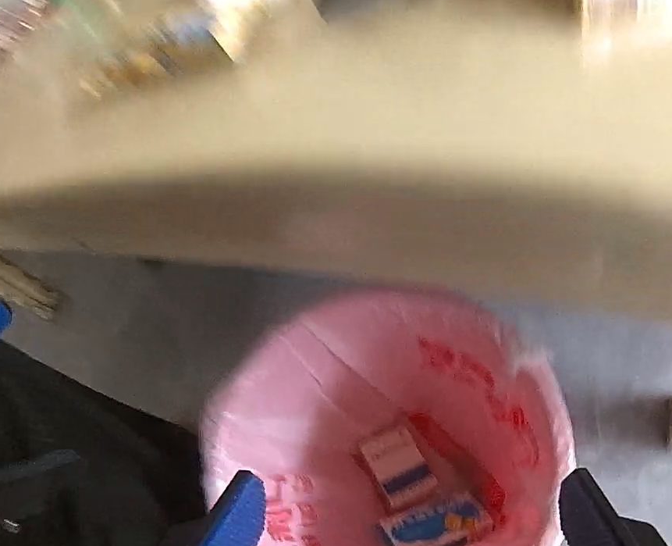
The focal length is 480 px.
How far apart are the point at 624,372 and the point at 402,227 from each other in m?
0.473

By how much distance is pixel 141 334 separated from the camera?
2.582 ft

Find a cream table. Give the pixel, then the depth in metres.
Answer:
[495, 152], 0.131 metres

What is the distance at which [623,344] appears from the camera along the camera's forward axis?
0.502 m

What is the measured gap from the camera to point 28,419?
0.269 metres

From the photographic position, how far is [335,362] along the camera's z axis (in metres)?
0.402

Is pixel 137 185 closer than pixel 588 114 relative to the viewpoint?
No

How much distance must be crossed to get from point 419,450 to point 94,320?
2.210 ft

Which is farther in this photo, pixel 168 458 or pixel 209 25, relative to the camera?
pixel 168 458

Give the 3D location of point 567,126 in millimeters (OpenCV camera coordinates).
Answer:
(67, -46, 127)

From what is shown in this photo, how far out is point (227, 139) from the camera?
17.5cm

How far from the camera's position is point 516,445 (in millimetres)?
384

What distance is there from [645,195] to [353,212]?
9.2 centimetres

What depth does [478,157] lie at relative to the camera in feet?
0.433

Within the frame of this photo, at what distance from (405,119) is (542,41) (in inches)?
2.40

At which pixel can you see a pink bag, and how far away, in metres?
[300, 387], 0.398 metres

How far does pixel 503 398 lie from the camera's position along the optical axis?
0.364 m

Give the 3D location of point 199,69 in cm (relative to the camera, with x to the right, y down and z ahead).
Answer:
(-6.7, -9.8, 21.0)

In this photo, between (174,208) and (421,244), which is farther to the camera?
(174,208)
